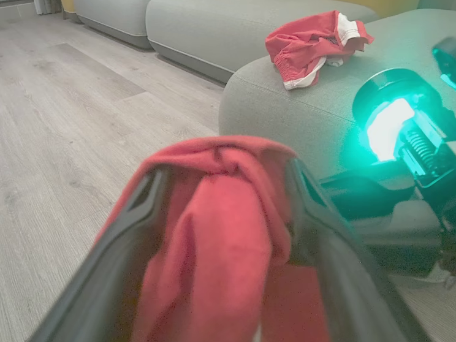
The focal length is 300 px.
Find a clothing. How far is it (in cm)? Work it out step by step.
Location: (314, 41)
Edge pixels: (306, 17), (329, 64)
Size in pixels = √((329 − 306)² + (64 − 17)²) = 52 px
Real size ≈ 11.0 cm
Distance = focal length × real size / size in pixels = 300 × 11.0 / 52 = 63.5 cm
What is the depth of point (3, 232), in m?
0.754
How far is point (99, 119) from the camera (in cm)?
124.7
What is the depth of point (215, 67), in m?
1.426
